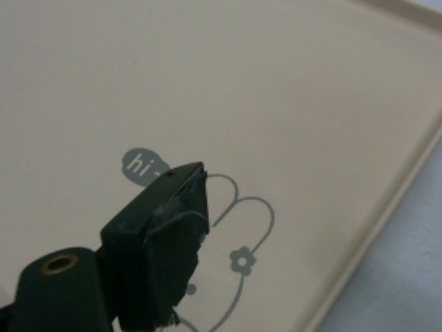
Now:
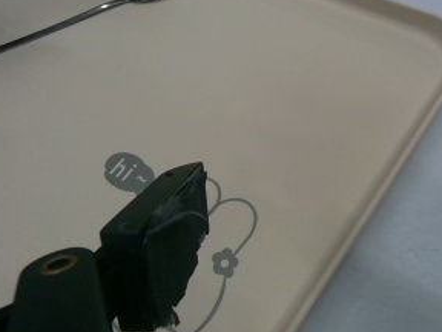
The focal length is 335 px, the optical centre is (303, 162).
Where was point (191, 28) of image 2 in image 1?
[207, 23]
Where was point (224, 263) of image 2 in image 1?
[242, 262]
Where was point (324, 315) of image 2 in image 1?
[341, 316]
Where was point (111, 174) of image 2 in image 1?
[128, 169]
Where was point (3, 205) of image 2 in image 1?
[21, 196]
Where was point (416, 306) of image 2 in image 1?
[432, 310]
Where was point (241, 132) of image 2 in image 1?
[258, 131]
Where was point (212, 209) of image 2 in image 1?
[227, 208]
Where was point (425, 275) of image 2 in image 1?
[441, 279]
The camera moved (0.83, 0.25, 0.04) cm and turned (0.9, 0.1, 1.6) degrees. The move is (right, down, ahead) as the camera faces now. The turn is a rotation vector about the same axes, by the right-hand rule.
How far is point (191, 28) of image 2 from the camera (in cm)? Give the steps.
Same point in image 1: (207, 23)
Lens distortion: small
Without the rotation = (207, 23) rotated by (-0.9, -0.1, -1.6) degrees = (203, 32)
Disparity in x = 203 - 191 = 12 px
Pixels from centre = 203 - 303 = -100 px
Depth = (focal length * move right - pixels from centre * move ahead) / disparity = (335 * 0.83 - (-100) * 0.04) / 12 = (278.05 - (-4)) / 12 = 282.05 / 12 = 23.5 cm
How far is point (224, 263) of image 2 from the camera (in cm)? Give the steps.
Same point in image 1: (242, 262)
Lens distortion: small
Without the rotation = (242, 262) rotated by (-0.9, -0.1, -1.6) degrees = (244, 269)
Disparity in x = 244 - 224 = 20 px
Pixels from centre = 244 - 303 = -59 px
Depth = (focal length * move right - pixels from centre * move ahead) / disparity = (335 * 0.83 - (-59) * 0.04) / 20 = (278.05 - (-2.36)) / 20 = 280.41 / 20 = 14.0 cm
